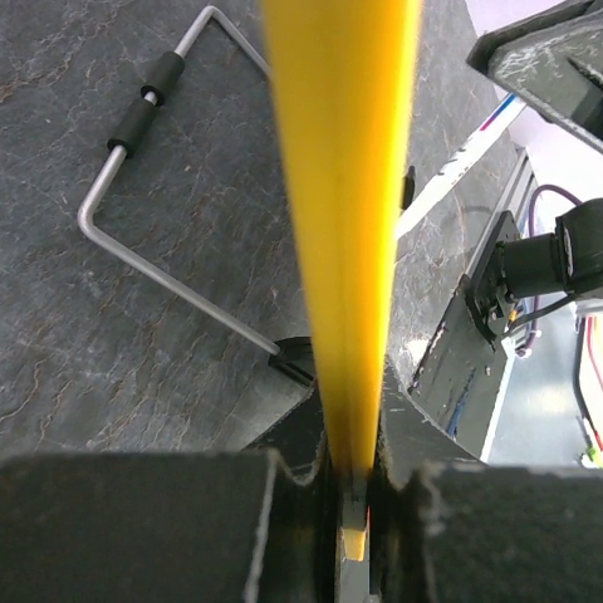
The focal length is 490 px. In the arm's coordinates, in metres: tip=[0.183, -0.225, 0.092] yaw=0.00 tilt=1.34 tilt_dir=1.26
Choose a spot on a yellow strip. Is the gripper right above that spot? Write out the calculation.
Yellow strip: pixel (342, 55)
Spot straight below the gripper: (180, 393)
Error right in the picture ~ -0.094 m (measured parallel to the ground, though from here the point appears right of the landing spot)
Error up in the picture ~ 0.001 m
Picture right, in the arm's axes = (cos(yaw), sin(yaw)) = (cos(0.00), sin(0.00)) = (1.000, 0.000)
Picture up, in the arm's axes = (-sin(yaw), cos(yaw)) = (0.000, 1.000)
Move = error right * picture right + error up * picture up = -0.094 * (1.000, 0.000) + 0.001 * (0.000, 1.000) = (-0.094, 0.001) m
Target = tip + move = (0.183, -0.225) + (-0.094, 0.001) = (0.089, -0.224) m
Distance to move = sqrt((-0.094)**2 + 0.001**2) = 0.094 m
Lined up (within 0.02 m)? 0.094 >= 0.02, so no
